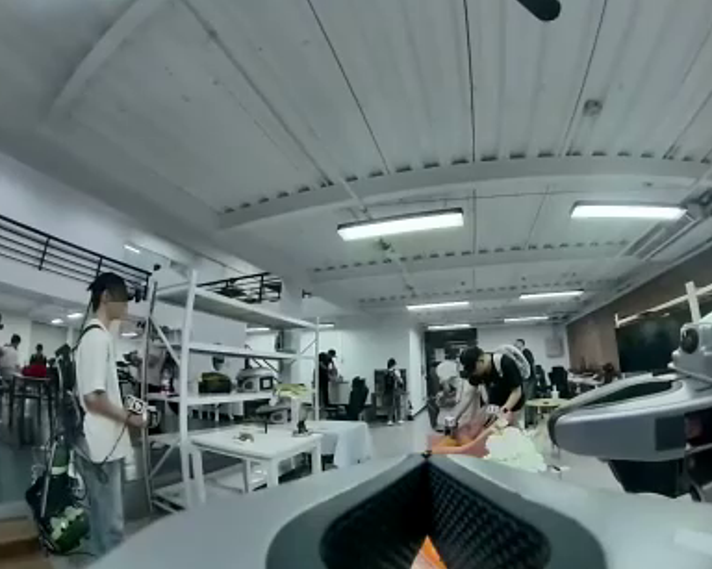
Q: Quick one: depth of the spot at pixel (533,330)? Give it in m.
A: Close to 4.558 meters.
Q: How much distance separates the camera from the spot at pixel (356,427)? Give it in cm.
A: Close to 282.4 centimeters.
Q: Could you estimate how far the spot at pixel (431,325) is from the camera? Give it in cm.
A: It's roughly 508.3 centimeters from the lens.
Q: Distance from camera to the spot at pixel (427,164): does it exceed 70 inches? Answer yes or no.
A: yes
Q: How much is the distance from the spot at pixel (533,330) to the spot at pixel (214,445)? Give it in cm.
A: approx 521.3 centimeters
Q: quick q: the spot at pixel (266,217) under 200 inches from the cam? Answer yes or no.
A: yes
